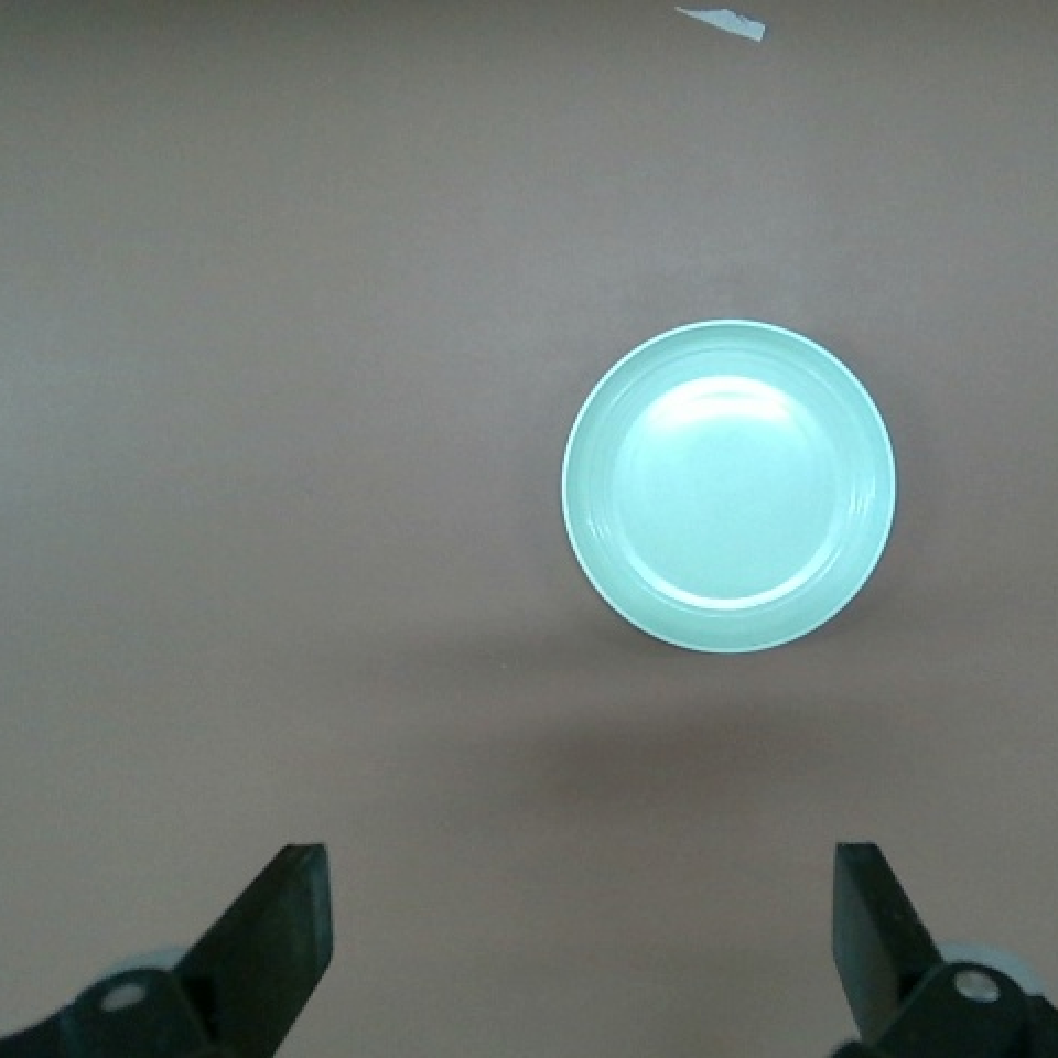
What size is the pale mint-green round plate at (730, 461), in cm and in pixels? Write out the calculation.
Actual size ≈ 19.8 cm
Opposite edges: (728, 320), (728, 651)
Size in the image = 651 - 320 = 331 px
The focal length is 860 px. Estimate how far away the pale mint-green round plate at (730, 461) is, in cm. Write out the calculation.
Depth = focal length × actual size / size in the image = 860 × 19.8 / 331 = 51.4 cm
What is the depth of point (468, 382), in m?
0.532
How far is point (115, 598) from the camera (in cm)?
55.5
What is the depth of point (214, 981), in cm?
11.3
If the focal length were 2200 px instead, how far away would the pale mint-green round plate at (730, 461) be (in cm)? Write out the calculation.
Depth = focal length × actual size / size in the image = 2200 × 19.8 / 331 = 131.6 cm
